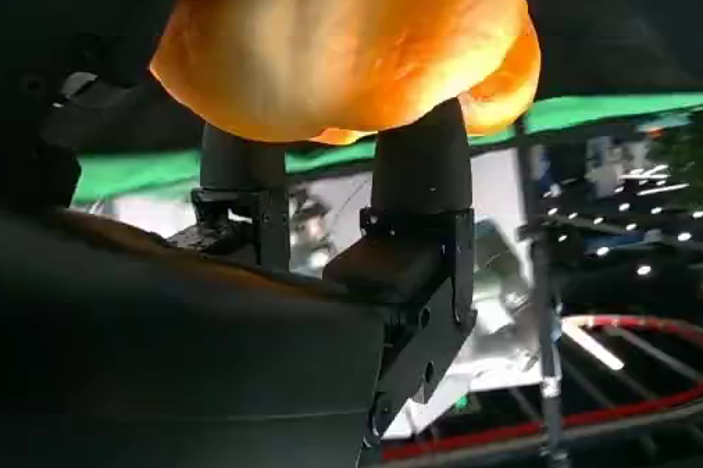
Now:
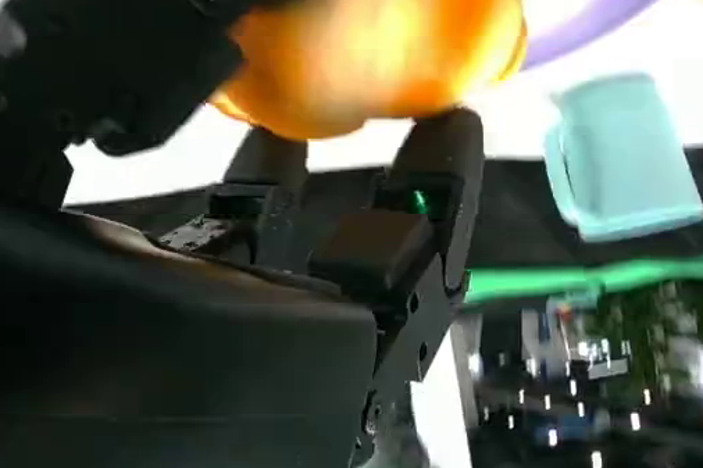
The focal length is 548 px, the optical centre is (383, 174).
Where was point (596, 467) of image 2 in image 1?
[644, 274]
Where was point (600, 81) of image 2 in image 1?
out of view
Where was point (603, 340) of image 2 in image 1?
[663, 163]
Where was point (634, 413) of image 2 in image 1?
[686, 228]
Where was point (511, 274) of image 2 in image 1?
[629, 96]
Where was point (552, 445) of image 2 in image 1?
[602, 256]
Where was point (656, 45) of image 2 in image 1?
out of view
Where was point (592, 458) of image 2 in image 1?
[641, 267]
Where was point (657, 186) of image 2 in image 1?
out of view
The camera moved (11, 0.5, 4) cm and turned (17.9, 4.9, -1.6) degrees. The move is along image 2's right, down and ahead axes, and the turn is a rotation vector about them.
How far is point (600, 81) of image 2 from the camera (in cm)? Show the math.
Match in image 1: out of view, so can't triangulate
Depth by eye ~ 35.1 cm
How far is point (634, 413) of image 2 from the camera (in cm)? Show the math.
Match in image 1: (686, 228)
Lens distortion: small
Without the rotation = (686, 228) rotated by (-17.9, -4.9, 1.6) degrees = (646, 414)
Shift in x = 646 - 634 = 12 px
Pixels from centre = 646 - 383 = 263 px
Depth = (focal length * move right - pixels from centre * move ahead) / shift = (548 * 11 - 263 * 4) / 12 = (6028 - 1052) / 12 = 4976 / 12 = 414.7 cm
